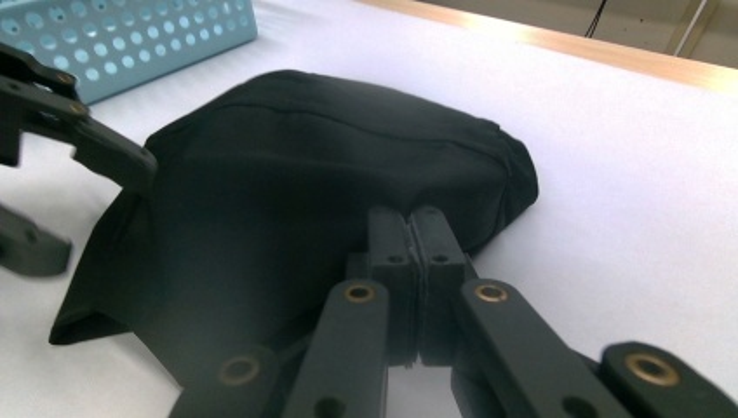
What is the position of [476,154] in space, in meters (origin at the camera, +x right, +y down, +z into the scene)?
(0.048, -0.024, 0.169)

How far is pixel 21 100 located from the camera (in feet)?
0.528

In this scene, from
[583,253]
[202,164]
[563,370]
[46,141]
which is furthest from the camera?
[46,141]

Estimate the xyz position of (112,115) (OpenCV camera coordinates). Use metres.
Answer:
(-0.211, -0.076, 0.310)

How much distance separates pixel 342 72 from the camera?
0.338 m

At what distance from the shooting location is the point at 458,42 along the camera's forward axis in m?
0.367

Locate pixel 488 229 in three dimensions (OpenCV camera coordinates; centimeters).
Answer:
(5.6, 1.0, 17.6)

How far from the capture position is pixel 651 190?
212 mm

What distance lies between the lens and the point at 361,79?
32.6cm

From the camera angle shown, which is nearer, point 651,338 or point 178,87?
point 651,338

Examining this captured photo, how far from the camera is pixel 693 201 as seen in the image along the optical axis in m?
0.205

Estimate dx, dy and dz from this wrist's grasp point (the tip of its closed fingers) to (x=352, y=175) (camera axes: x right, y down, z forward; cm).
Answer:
(-1.4, -1.8, 1.2)

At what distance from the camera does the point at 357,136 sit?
157mm

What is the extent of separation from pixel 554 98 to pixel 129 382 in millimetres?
314

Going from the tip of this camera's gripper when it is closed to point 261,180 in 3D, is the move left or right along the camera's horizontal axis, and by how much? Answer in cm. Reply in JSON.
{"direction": "left", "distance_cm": 4.5}

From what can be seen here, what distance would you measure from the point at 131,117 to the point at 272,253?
0.266 m

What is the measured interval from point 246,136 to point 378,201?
0.067m

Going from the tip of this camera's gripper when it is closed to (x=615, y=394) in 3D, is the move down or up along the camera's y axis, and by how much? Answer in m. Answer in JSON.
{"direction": "down", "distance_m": 0.020}

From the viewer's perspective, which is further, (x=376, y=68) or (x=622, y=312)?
(x=376, y=68)

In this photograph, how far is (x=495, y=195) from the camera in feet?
0.536

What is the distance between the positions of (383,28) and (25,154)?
33.6cm

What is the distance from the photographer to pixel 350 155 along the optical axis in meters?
0.139

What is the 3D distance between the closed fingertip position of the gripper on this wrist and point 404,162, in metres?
0.040

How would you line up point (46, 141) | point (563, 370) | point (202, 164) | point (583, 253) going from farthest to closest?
point (46, 141)
point (583, 253)
point (202, 164)
point (563, 370)

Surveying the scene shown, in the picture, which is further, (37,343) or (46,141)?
(46,141)

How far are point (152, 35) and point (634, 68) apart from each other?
43.8cm

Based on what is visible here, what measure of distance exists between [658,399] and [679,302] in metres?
0.154
